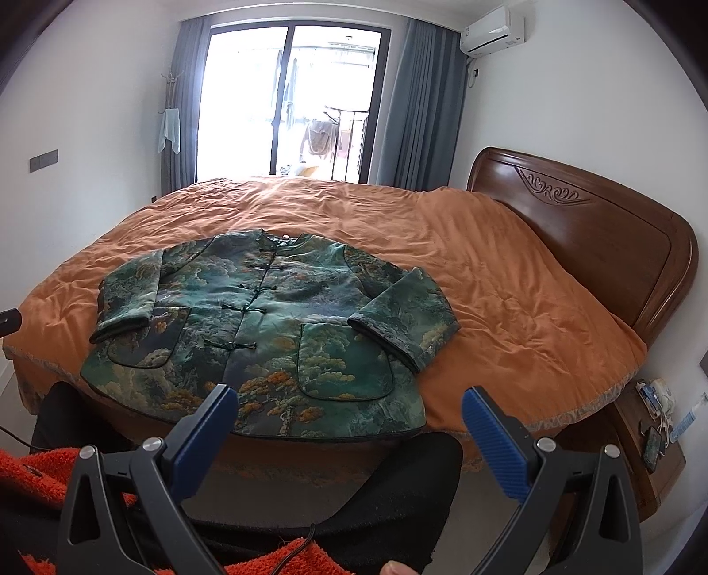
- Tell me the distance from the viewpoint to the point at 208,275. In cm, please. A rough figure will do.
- 55 cm
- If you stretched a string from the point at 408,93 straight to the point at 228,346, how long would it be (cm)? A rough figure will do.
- 274 cm
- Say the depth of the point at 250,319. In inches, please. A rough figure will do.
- 17 in
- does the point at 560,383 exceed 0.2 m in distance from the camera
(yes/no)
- yes
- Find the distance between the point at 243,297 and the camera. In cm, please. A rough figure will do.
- 49 cm
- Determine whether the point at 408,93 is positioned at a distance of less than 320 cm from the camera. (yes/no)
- yes
